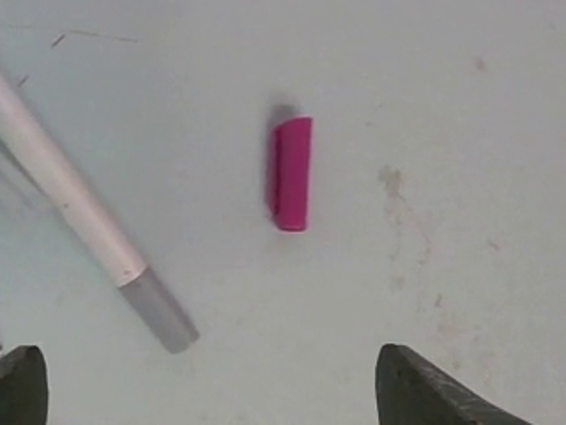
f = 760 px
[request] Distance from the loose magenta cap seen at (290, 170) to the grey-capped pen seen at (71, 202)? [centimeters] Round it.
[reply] 8 centimeters
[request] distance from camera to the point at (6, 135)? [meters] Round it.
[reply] 0.24 meters
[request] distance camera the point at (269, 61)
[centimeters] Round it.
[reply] 29 centimeters
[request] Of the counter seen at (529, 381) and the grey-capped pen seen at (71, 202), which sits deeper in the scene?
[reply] the counter
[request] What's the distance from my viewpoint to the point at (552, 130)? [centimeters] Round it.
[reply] 35 centimeters
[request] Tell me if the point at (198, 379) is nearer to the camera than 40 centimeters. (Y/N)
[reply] Y
